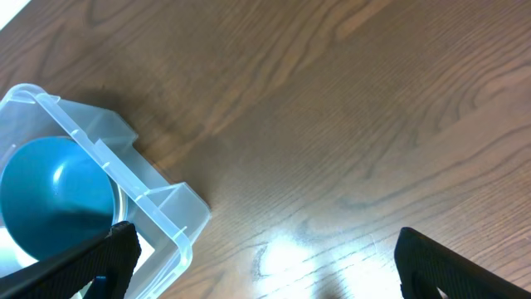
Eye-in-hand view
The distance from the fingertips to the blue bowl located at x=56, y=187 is 44.2cm.
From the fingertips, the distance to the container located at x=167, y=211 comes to 25.4cm.
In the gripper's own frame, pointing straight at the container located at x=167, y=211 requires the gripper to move down.
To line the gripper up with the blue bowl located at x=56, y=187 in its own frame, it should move 31.7cm left and 15.1cm down.
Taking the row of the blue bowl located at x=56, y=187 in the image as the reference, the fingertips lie below it.
